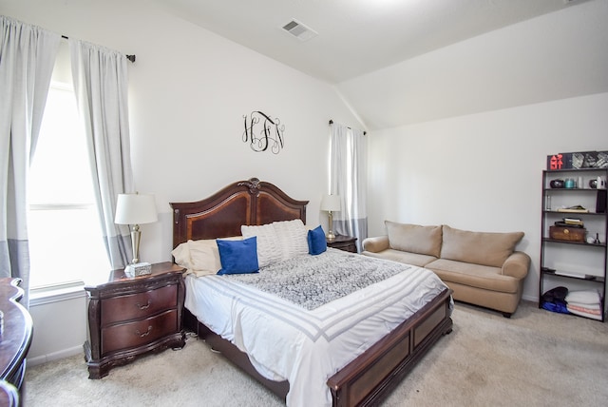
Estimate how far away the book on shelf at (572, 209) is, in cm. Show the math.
Endpoints: (557, 209), (588, 210)
Actual size ≈ 36.6 cm
Size in the image = √((588 - 557)² + (210 - 209)²) = 31 px
Focal length ≈ 290 px
Distance = focal length · actual size / size in the image = 290 · 36.6 / 31 = 342.4 cm
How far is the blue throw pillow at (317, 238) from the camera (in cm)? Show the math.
Endpoints: (315, 227), (319, 254)
Actual size ≈ 33.2 cm
Size in the image = √((319 - 315)² + (254 - 227)²) = 27 px
Distance = focal length · actual size / size in the image = 290 · 33.2 / 27 = 356.6 cm
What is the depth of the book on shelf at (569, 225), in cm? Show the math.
Endpoints: (554, 223), (583, 225)
Actual size ≈ 35.0 cm
Size in the image = √((583 - 554)² + (225 - 223)²) = 29 px
Distance = focal length · actual size / size in the image = 290 · 35.0 / 29 = 350.0 cm
